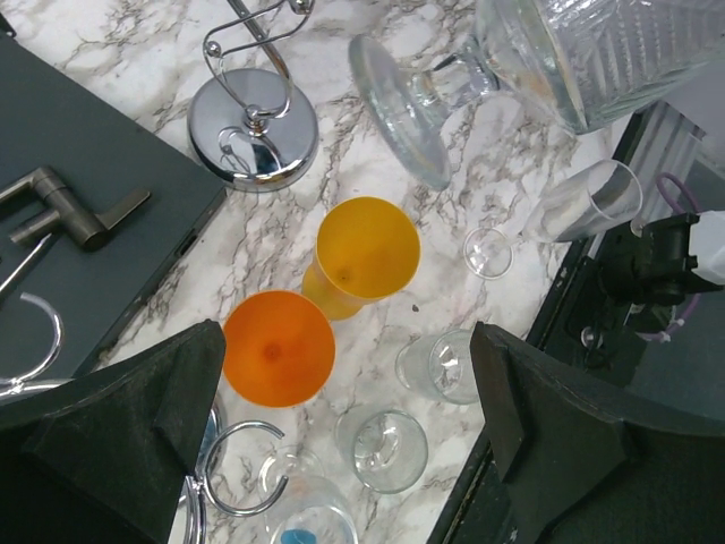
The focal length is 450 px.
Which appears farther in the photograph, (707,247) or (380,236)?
(707,247)

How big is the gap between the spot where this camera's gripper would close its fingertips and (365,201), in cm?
22.3

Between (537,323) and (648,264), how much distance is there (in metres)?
0.140

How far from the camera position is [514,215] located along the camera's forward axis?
577 millimetres

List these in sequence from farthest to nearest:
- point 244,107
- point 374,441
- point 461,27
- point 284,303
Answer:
point 461,27, point 244,107, point 374,441, point 284,303

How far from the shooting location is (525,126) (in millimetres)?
609

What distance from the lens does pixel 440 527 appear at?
48.1 cm

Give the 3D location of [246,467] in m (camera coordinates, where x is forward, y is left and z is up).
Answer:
(0.446, 0.121, -0.192)

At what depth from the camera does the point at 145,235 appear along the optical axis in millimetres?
424

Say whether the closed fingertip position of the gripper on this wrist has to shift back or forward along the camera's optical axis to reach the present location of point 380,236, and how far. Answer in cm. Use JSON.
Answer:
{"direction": "forward", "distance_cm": 24.3}

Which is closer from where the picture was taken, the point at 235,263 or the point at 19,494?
the point at 19,494

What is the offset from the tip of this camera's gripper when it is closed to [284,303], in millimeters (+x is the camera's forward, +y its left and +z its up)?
(195, 56, -1)

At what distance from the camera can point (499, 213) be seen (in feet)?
1.880

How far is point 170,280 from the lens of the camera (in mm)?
463

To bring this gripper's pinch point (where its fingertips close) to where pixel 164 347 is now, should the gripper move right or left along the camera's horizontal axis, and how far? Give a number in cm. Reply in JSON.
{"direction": "left", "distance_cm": 4.6}

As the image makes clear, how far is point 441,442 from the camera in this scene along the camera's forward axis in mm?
498

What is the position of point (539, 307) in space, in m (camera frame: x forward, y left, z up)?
(0.561, -0.220, -0.038)

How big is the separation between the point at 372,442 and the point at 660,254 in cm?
36.1

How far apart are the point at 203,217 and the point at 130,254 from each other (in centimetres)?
7.7

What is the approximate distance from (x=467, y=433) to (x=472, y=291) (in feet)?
0.544

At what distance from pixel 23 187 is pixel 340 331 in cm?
32.6

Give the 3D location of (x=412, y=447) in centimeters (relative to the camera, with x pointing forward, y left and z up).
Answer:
(38.3, -4.0, -14.7)

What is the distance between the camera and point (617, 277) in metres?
0.542

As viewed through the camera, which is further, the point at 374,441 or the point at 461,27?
the point at 461,27

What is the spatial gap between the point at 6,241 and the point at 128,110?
189 millimetres

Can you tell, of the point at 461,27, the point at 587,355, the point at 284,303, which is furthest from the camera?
the point at 461,27

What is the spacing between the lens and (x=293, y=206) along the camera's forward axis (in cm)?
51.0
